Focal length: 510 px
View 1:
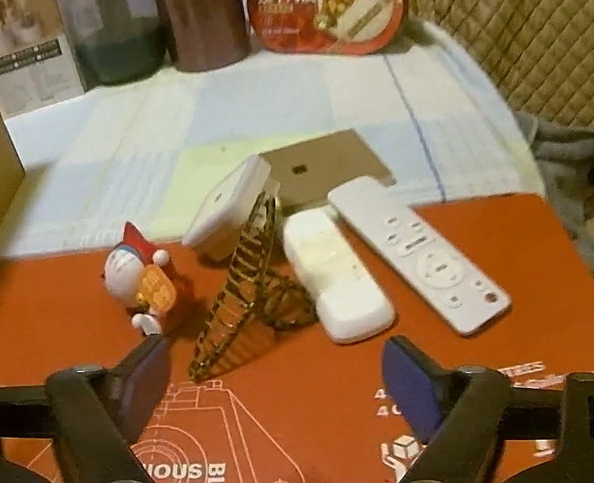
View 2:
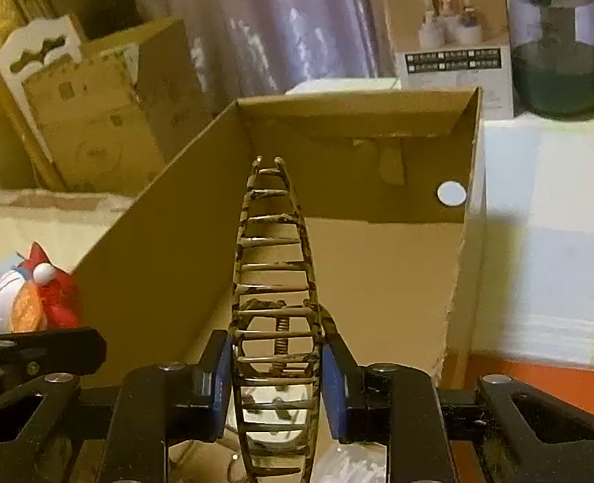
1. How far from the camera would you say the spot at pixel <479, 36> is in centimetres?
49.7
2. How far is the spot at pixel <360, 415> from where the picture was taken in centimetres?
9.4
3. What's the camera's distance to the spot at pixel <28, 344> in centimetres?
16.0
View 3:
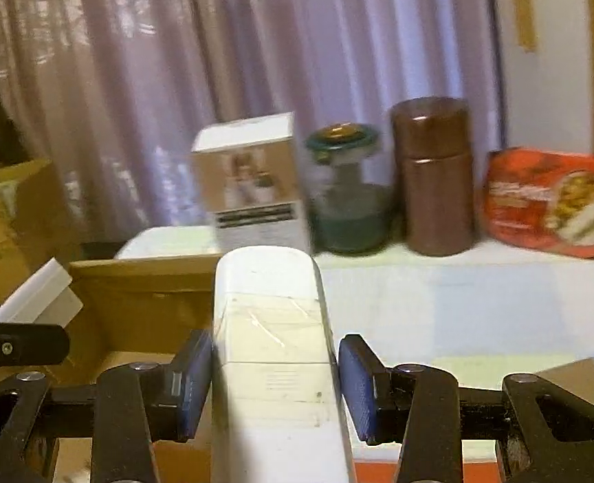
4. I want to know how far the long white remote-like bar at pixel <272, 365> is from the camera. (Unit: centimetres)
13.4
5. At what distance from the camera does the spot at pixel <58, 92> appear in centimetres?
170.4
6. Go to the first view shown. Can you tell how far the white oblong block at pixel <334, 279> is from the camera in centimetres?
30.2
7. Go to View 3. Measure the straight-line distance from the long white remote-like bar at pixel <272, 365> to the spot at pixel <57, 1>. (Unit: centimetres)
184.3
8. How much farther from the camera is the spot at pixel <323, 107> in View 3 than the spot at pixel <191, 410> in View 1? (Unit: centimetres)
129.7
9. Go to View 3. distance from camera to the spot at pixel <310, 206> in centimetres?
70.5
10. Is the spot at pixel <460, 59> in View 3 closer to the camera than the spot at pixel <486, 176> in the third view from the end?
no
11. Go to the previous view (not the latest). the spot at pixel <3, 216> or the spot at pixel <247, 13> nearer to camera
spot at pixel <3, 216>
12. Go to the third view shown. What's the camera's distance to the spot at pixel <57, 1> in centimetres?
152.5
